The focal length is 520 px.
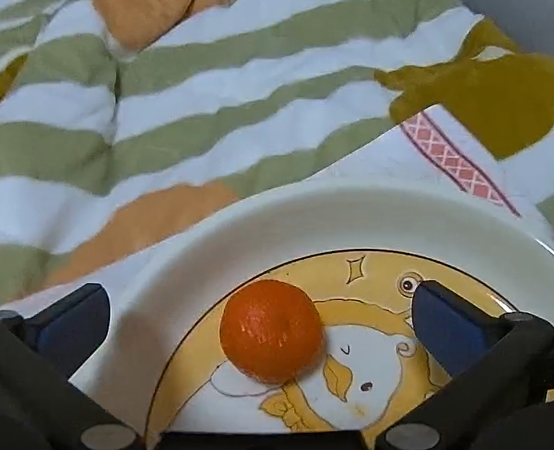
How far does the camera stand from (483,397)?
0.075m

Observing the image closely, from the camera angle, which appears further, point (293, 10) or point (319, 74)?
point (293, 10)

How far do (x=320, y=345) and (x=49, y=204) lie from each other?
12.94 inches

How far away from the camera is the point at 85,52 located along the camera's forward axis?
54.5 cm

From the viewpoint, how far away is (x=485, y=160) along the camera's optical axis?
0.827ft

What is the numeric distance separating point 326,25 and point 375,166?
409mm

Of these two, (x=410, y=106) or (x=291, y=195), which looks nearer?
(x=291, y=195)

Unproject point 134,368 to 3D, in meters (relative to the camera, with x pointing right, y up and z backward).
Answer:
(-0.050, -0.052, -0.175)

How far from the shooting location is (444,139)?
26.6 cm

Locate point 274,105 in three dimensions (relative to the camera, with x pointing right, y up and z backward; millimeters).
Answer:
(-2, 121, -516)

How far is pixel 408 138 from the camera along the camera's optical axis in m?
0.272

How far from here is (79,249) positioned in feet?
1.418

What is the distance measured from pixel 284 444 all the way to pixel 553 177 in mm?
387

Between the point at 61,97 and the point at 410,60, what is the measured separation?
1.309 feet

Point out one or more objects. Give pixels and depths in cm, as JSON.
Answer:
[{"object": "mandarin", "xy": [272, 328], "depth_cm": 17.1}, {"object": "cartoon-printed plate", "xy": [398, 215], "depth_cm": 20.7}, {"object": "rumpled striped quilt", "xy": [52, 104], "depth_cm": 49.2}]

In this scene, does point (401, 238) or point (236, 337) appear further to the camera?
point (401, 238)

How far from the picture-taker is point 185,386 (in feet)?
0.607

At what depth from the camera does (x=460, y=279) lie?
20.6 cm
